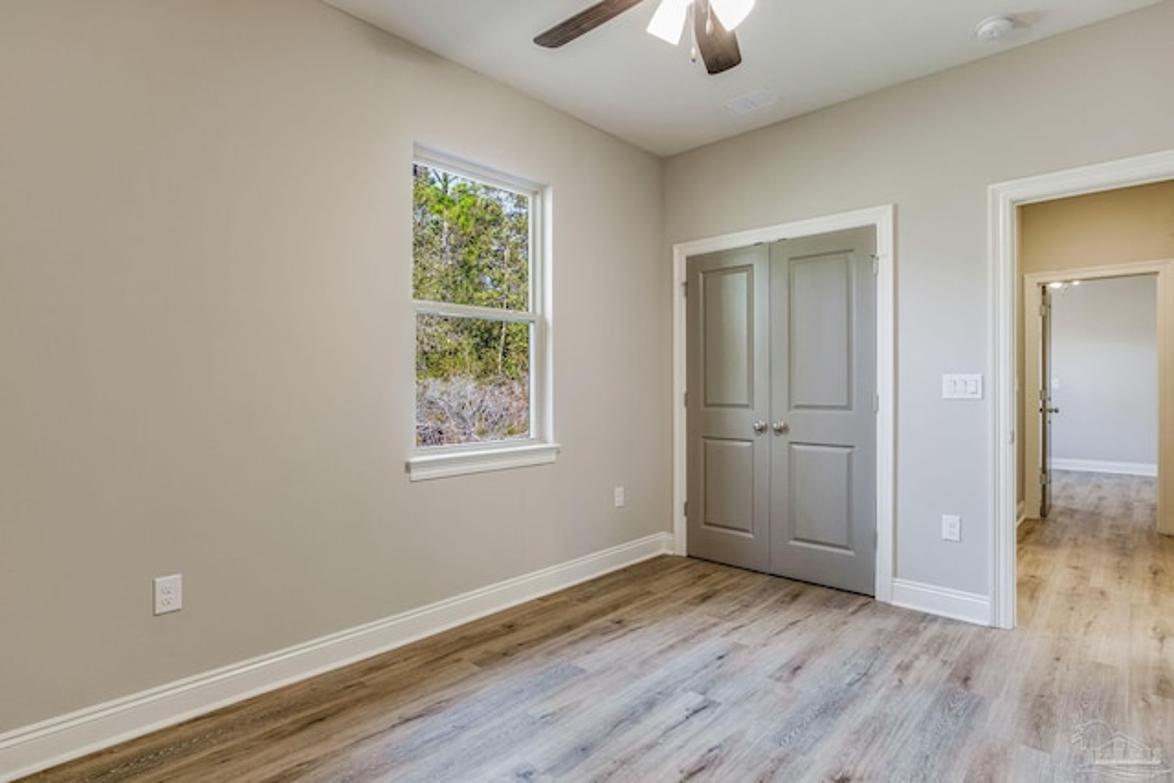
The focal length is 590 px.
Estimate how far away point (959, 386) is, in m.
2.969
